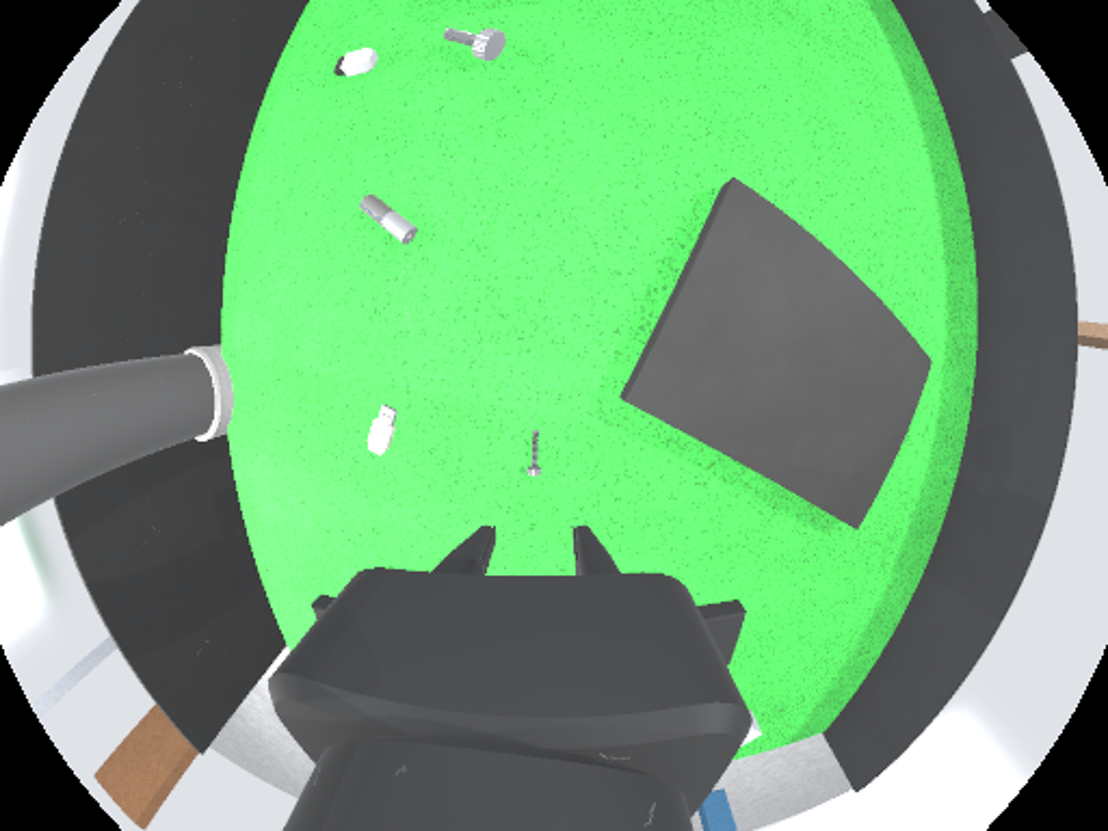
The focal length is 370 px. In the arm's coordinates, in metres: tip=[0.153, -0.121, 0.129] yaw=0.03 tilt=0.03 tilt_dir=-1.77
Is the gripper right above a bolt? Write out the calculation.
Bolt: pixel (535, 444)
Where the gripper would land: (546, 443)
Gap right in the image ≈ -0.007 m
Gap up in the image ≈ 0.000 m
Image right, in the arm's axes = (cos(yaw), sin(yaw)) = (cos(0.03), sin(0.03)) = (1.000, 0.030)
Image up, in the arm's axes = (-sin(yaw), cos(yaw)) = (-0.030, 1.000)
Move = gap right × image right + gap up × image up = -0.007 × (1.000, 0.030) + 0.000 × (-0.030, 1.000) = (-0.007, 0.000) m
New position = tip + move = (0.153, -0.121) + (-0.007, 0.000) = (0.146, -0.121) m
Length of the move = √((-0.007)² + 0.000²) = 0.007 m
Lined up (within 0.02 m)? 0.007 < 0.02, so yes
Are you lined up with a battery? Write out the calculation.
Battery: pixel (388, 219)
Where the gripper would land: (546, 443)
Gap right in the image ≈ -0.102 m
Gap up in the image ≈ 0.160 m
Image right, in the arm's axes = (cos(yaw), sin(yaw)) = (cos(0.03), sin(0.03)) = (1.000, 0.030)
Image up, in the arm's axes = (-sin(yaw), cos(yaw)) = (-0.030, 1.000)
Move = gap right × image right + gap up × image up = -0.102 × (1.000, 0.030) + 0.160 × (-0.030, 1.000) = (-0.107, 0.157) m
New position = tip + move = (0.153, -0.121) + (-0.107, 0.157) = (0.046, 0.036) m
Length of the move = √((-0.107)² + 0.157²) = 0.190 m
Lined up (within 0.02 m)? 0.190 ≥ 0.02, so no
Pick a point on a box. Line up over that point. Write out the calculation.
Box: pixel (782, 358)
Where the gripper would land: (546, 443)
Gap right in the image ≈ 0.162 m
Gap up in the image ≈ 0.059 m
Image right, in the arm's axes = (cos(yaw), sin(yaw)) = (cos(0.03), sin(0.03)) = (1.000, 0.030)
Image up, in the arm's axes = (-sin(yaw), cos(yaw)) = (-0.030, 1.000)
Move = gap right × image right + gap up × image up = 0.162 × (1.000, 0.030) + 0.059 × (-0.030, 1.000) = (0.160, 0.064) m
New position = tip + move = (0.153, -0.121) + (0.160, 0.064) = (0.313, -0.057) m
Length of the move = √(0.160² + 0.064²) = 0.172 m
Lined up already (within 0.02 m)? 0.172 ≥ 0.02, so no
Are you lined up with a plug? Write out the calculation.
Plug: pixel (355, 61)
Where the gripper would land: (546, 443)
Gap right in the image ≈ -0.151 m
Gap up in the image ≈ 0.329 m
Image right, in the arm's axes = (cos(yaw), sin(yaw)) = (cos(0.03), sin(0.03)) = (1.000, 0.030)
Image up, in the arm's axes = (-sin(yaw), cos(yaw)) = (-0.030, 1.000)
Move = gap right × image right + gap up × image up = -0.151 × (1.000, 0.030) + 0.329 × (-0.030, 1.000) = (-0.161, 0.324) m
New position = tip + move = (0.153, -0.121) + (-0.161, 0.324) = (-0.008, 0.203) m
Length of the move = √((-0.161)² + 0.324²) = 0.362 m
Lined up (within 0.02 m)? 0.362 ≥ 0.02, so no
